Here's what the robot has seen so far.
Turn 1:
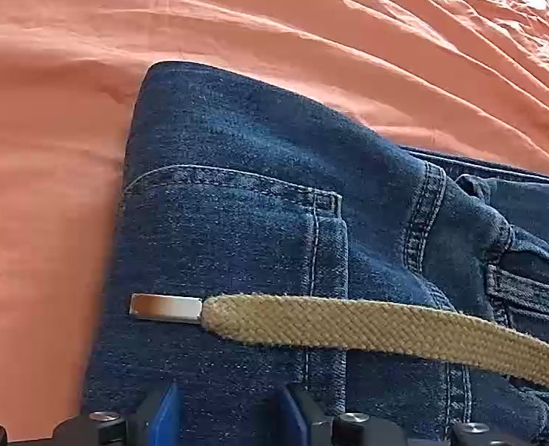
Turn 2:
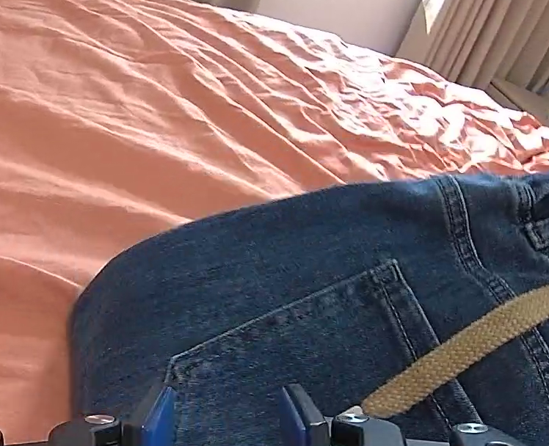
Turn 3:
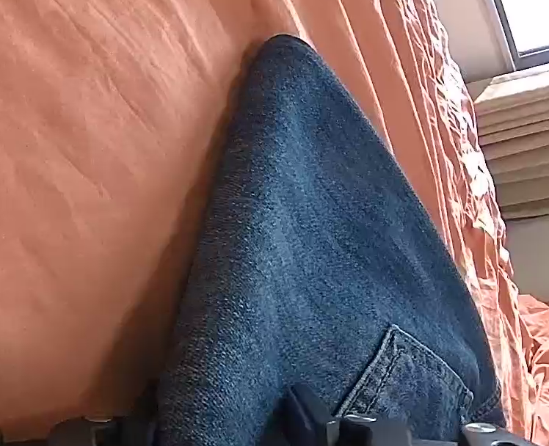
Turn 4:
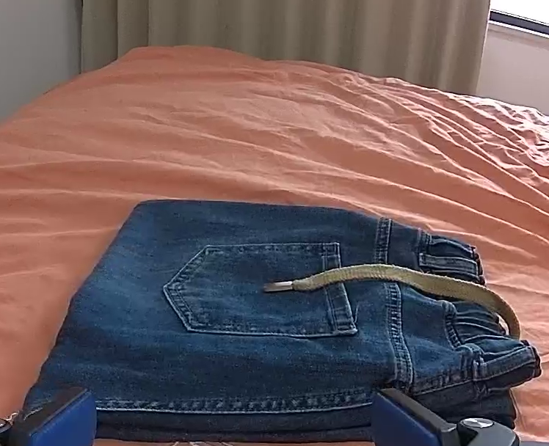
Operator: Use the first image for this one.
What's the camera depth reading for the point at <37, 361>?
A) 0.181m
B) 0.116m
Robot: A
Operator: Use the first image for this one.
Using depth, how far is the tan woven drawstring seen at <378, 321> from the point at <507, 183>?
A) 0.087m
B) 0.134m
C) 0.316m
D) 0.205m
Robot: D
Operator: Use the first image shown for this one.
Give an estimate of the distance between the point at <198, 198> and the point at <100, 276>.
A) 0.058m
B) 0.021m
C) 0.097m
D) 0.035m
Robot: A
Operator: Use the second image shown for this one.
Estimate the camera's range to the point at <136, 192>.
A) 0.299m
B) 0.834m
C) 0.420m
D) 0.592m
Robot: C
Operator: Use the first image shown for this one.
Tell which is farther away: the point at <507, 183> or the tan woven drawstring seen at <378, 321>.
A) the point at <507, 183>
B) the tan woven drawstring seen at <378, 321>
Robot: A
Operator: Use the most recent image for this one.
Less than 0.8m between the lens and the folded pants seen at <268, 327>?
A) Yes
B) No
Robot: A
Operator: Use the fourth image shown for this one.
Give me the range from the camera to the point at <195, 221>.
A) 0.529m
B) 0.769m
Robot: A
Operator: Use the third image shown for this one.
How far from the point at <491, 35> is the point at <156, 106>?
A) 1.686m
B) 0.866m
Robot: A
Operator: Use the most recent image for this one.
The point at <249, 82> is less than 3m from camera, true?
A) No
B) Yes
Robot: B
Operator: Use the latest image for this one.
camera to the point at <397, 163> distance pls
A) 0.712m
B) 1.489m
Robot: A
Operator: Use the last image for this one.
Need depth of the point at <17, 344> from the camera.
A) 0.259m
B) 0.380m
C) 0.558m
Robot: B
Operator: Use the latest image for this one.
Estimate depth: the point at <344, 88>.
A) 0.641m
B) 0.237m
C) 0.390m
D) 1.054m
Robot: D
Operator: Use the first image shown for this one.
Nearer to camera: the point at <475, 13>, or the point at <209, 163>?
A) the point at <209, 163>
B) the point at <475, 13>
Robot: A
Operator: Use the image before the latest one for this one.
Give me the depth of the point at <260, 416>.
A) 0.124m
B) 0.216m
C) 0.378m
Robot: A
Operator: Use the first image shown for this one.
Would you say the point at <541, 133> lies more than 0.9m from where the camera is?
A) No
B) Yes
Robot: A
